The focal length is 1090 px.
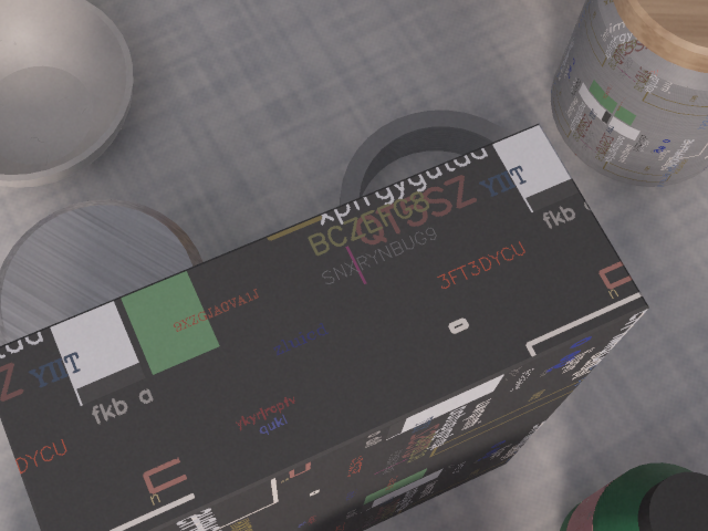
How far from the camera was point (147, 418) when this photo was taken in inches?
10.19

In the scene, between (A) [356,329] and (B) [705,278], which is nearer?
(A) [356,329]

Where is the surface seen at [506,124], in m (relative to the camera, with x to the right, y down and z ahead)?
(0.072, -0.067, 0.524)

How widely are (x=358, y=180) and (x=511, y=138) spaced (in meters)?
0.197

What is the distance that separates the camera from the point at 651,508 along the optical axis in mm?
364

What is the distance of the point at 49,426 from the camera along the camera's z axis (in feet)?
0.843

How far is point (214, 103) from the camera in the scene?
1.711 feet

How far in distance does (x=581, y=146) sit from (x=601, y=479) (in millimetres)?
150

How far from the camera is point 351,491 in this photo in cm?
33.3

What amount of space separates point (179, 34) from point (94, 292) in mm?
206

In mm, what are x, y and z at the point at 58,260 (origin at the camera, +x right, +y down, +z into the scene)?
(-102, -2, 372)

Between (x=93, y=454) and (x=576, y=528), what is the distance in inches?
9.07

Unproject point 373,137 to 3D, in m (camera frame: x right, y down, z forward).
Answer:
(0.009, -0.057, 0.492)

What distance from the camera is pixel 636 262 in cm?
50.2

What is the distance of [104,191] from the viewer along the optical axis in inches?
19.77

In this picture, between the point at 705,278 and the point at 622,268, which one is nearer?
the point at 622,268

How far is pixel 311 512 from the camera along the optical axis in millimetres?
336

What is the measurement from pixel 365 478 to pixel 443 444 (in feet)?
0.086

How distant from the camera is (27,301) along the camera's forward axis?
366 millimetres

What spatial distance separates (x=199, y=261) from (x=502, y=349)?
5.61 inches
